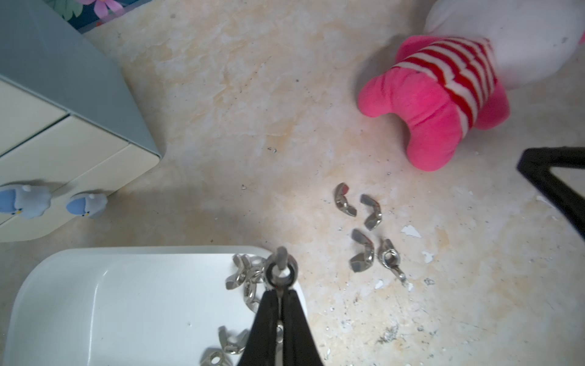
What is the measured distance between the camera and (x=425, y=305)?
0.21 m

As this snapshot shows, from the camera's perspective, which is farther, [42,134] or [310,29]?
[310,29]

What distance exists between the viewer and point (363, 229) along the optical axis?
8.75 inches

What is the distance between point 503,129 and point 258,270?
0.31 metres

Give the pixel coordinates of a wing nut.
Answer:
[281, 269]

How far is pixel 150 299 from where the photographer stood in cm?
22.1

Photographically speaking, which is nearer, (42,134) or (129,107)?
(42,134)

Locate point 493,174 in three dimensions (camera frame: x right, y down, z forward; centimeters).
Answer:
(22.9, -1.0, 22.4)

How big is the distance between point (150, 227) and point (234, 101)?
0.555 ft

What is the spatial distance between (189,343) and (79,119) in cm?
21.5

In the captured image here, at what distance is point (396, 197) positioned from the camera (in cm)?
22.5

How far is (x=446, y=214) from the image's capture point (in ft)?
0.72

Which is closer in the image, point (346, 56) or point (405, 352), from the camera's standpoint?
point (405, 352)

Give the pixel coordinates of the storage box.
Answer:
(142,253)

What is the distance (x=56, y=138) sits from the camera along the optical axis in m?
0.15

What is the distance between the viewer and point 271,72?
0.840ft

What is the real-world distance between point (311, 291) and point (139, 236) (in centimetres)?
20.1

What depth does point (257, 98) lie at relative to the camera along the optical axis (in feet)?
0.82

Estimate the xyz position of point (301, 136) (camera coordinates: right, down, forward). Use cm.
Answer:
(1.9, -5.1, 24.2)

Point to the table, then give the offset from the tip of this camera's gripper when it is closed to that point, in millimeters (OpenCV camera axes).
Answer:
[253,127], offset (-39, -113, 151)
